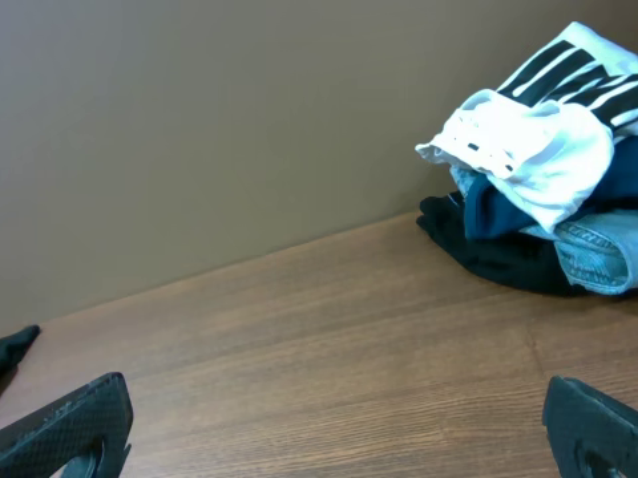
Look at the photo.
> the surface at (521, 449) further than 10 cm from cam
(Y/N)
Y
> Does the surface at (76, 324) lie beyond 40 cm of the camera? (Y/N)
Y
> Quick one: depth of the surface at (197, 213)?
65.3 cm
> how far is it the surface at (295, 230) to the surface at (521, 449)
45.2 cm
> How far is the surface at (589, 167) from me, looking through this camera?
30.1 cm
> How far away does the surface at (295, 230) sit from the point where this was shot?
65.4 cm
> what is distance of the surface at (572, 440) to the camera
8.2 cm
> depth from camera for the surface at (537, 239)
36.0 cm
